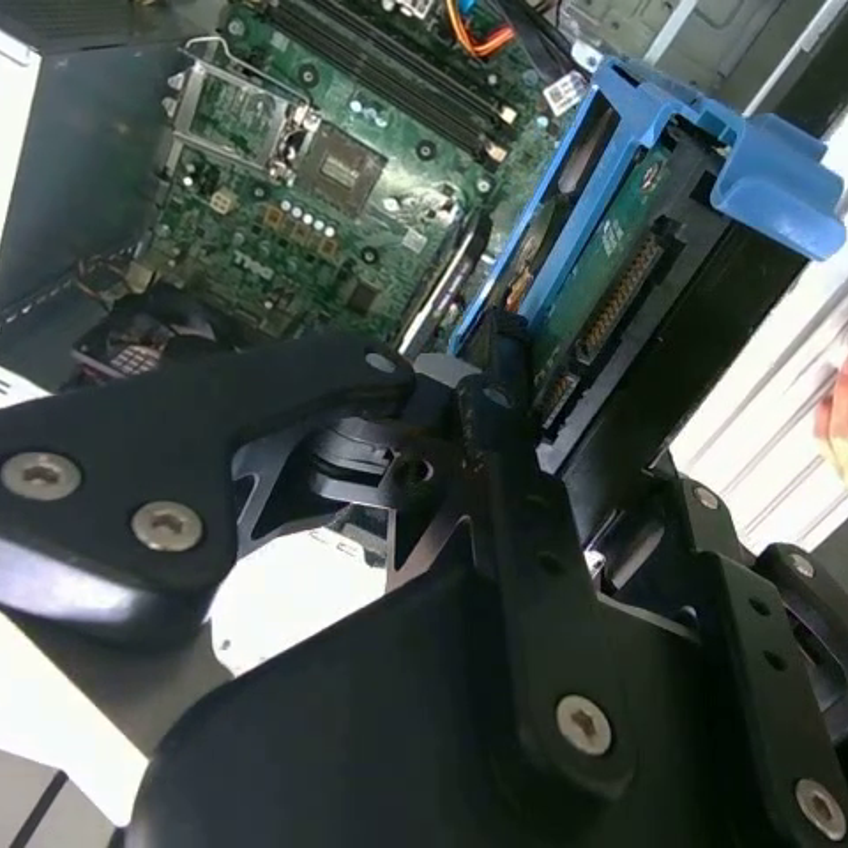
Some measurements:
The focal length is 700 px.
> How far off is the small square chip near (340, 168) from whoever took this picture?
41.1 centimetres.
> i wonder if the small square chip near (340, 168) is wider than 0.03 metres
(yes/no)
Yes.
